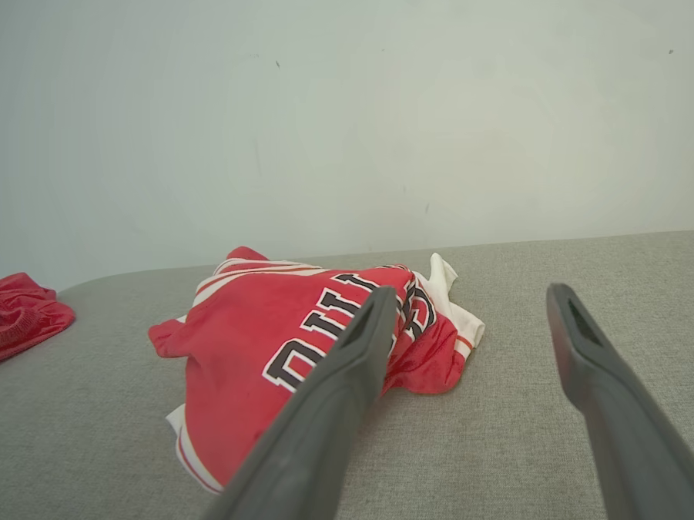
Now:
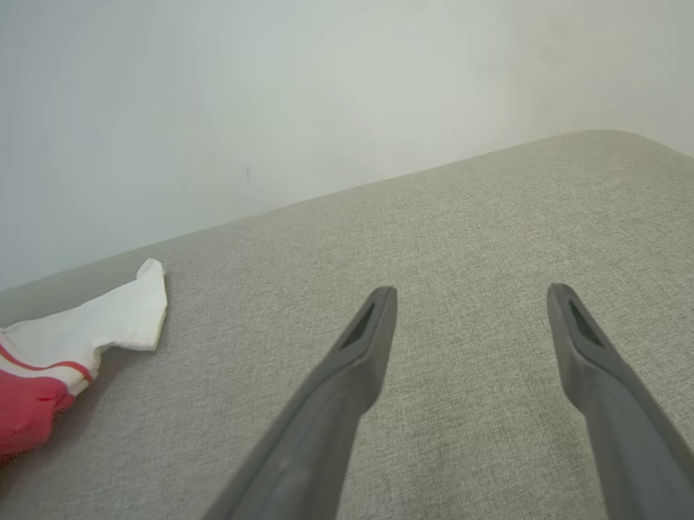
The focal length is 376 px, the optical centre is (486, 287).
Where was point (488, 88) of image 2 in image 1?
[659, 170]
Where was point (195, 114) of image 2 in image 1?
[406, 156]
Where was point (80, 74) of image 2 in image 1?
[332, 111]
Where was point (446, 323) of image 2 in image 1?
hidden
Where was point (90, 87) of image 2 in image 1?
[336, 122]
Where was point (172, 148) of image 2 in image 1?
[381, 179]
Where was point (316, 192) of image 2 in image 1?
[480, 234]
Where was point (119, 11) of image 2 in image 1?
[375, 70]
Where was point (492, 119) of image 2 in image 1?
[655, 198]
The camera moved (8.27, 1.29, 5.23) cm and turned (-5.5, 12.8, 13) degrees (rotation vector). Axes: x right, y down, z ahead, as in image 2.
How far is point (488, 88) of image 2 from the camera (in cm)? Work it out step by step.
Match in image 1: (659, 170)
Lens distortion: small
With the camera's turn undone = (659, 170) rotated by (5.5, -12.8, -13) degrees = (537, 112)
Parallax in x = 537 - 488 = 49 px
Pixels from centre = 537 - 486 = 51 px
Depth = (focal length · move right - pixels from centre · move ahead) / parallax = (376 · 8.27 - 51 · 5.23) / 49 = (3109.52 - 266.73) / 49 = 2842.79 / 49 = 58.0 cm
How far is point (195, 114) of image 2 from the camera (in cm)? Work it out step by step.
Match in image 1: (406, 156)
Lens distortion: too large to triangulate
Depth ≈ 49.5 cm
